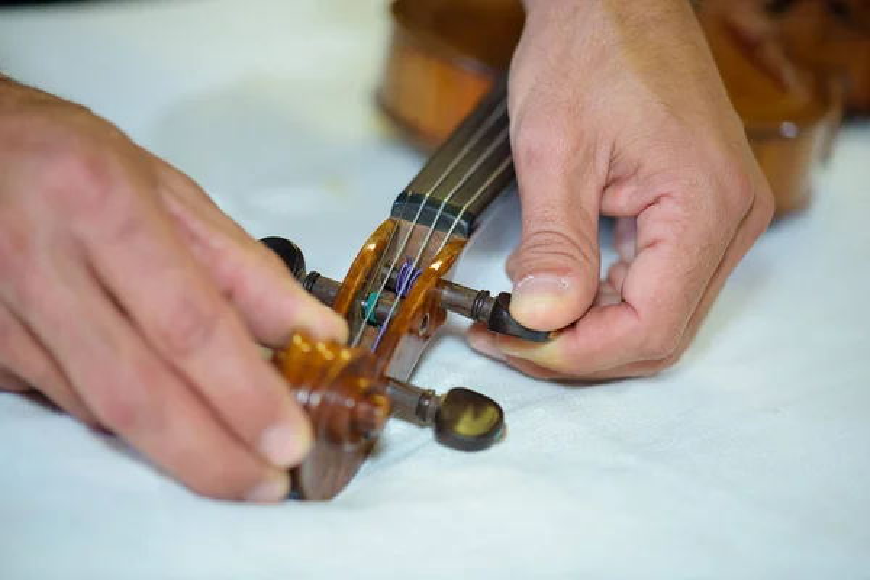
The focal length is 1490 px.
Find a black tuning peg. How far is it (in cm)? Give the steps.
Pixel: (451, 415)
Edges: (387, 393), (503, 432)
Apparent span = √((503 − 387)² + (432 − 393)²) = 122 px
True span ≈ 4.3 cm
Distance = focal length × true span ÷ apparent span = 1490 × 4.3 ÷ 122 = 52.5 cm
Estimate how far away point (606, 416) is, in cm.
58.3
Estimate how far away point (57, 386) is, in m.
0.49
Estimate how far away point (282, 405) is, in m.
0.47
